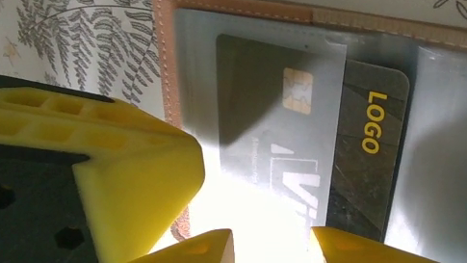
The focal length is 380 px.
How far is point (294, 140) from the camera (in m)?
0.101
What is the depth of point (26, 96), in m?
0.110
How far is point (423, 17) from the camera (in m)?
0.081
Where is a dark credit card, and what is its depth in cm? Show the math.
Position in the image: (375, 91)
Opposite edges: (335, 145), (396, 155)
Apparent size = √((396 - 335)² + (155 - 145)²) = 62 px
Actual size ≈ 1.5 cm
Depth = focal length · actual size / apparent size = 380 · 1.5 / 62 = 9.2 cm
